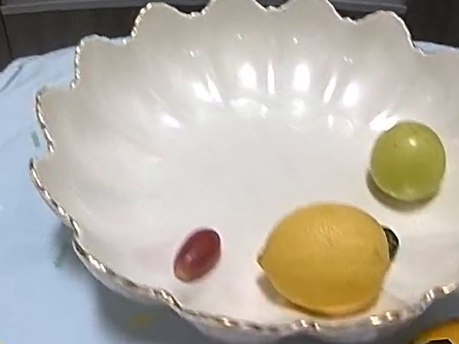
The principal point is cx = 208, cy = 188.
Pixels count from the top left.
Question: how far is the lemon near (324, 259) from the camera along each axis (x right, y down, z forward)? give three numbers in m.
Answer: (0.053, 0.027, 0.233)

